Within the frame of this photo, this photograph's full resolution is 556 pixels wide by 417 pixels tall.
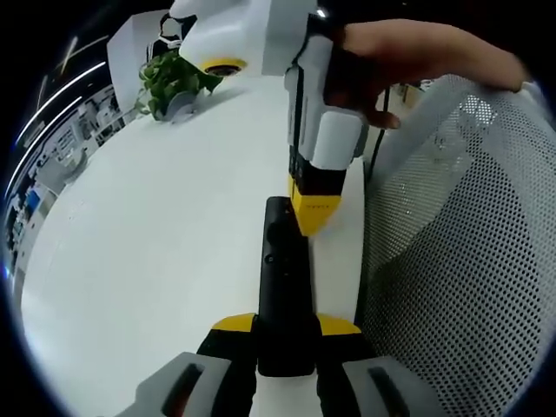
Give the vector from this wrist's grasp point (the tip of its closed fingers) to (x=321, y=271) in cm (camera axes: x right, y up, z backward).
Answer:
(3.1, 1.0, -2.3)

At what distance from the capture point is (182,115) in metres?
0.401

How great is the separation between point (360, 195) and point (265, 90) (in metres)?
0.602

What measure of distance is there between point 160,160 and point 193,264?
9.99 inches

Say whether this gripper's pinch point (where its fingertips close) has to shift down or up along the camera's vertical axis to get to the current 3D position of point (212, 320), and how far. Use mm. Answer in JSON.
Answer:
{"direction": "down", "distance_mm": 27}

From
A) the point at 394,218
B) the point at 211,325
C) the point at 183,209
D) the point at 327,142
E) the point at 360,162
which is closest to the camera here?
the point at 327,142

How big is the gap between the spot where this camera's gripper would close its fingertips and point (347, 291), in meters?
0.051

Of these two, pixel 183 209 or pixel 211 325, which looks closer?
pixel 211 325

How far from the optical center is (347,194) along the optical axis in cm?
20.2

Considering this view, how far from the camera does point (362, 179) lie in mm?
218

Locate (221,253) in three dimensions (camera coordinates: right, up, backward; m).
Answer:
(-0.060, -0.028, -0.160)

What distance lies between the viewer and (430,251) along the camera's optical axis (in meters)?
0.113

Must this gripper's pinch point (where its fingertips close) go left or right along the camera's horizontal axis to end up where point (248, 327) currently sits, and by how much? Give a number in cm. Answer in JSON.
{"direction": "left", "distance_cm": 1.9}

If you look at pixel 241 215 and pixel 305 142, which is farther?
pixel 241 215

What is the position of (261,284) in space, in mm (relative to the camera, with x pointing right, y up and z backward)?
(-18, -42, -119)

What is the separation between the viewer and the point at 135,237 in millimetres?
169

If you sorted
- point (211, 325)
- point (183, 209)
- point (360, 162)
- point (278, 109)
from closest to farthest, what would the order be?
1. point (211, 325)
2. point (183, 209)
3. point (360, 162)
4. point (278, 109)

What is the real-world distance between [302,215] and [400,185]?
0.448 ft

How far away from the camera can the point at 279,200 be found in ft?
0.576

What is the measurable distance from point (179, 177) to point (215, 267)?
16.6cm

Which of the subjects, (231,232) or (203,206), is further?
(203,206)

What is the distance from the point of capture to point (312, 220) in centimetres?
12.2

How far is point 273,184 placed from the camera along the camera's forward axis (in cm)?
21.4

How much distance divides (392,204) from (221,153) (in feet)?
0.830

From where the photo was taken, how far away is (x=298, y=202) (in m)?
0.114

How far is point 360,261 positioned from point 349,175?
120mm

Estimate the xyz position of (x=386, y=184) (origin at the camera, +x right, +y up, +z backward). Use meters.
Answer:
(0.120, 0.047, -0.197)
